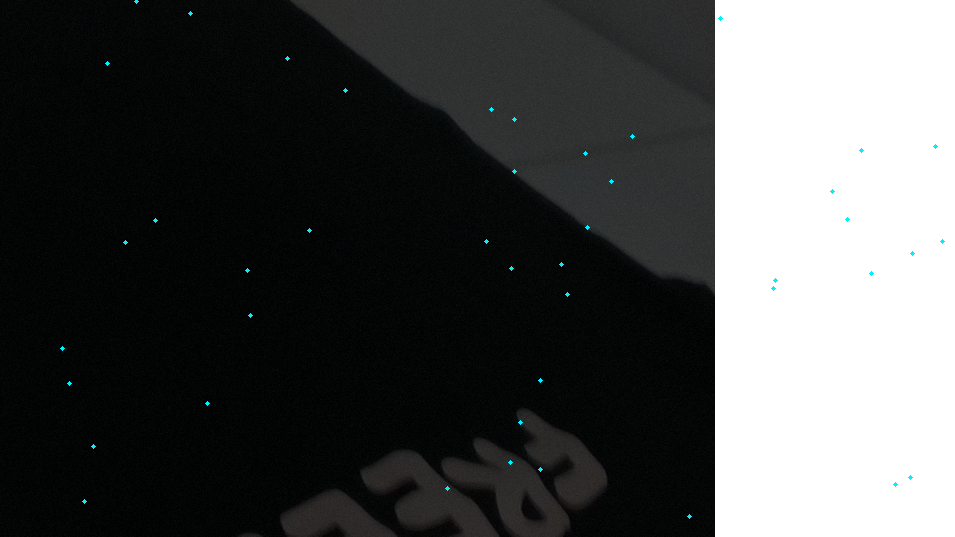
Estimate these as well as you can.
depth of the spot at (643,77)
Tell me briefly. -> Looks like 35.2 inches.
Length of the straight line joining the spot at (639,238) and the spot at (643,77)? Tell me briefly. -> Close to 13.5 inches.
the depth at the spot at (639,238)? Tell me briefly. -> I'd say 23.7 inches.
